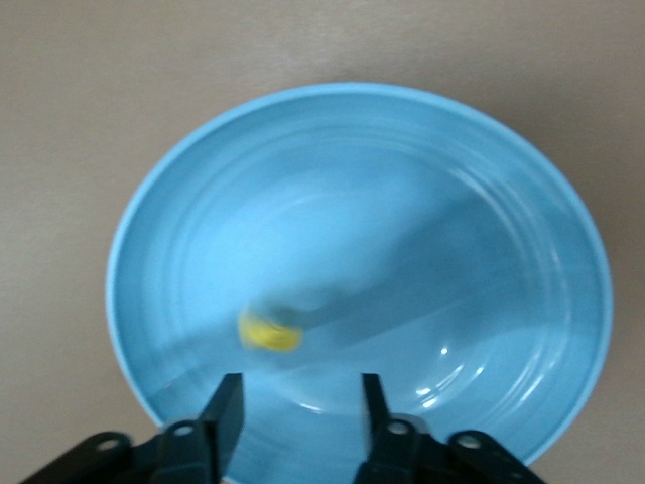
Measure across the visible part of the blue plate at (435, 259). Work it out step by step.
Actual size ≈ 18.8 cm
Edges: (108, 308), (604, 253)
Size in the image = √((604 − 108)² + (308 − 253)²) = 499 px
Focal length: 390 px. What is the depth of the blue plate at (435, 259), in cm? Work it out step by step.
Distance from the camera = focal length × actual size / size in the image = 390 × 18.8 / 499 = 14.7 cm
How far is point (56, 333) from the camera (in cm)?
19.5
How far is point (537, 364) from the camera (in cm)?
16.7
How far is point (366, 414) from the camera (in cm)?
13.7
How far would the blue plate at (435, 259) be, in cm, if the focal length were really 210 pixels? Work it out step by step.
Distance from the camera = focal length × actual size / size in the image = 210 × 18.8 / 499 = 7.9 cm
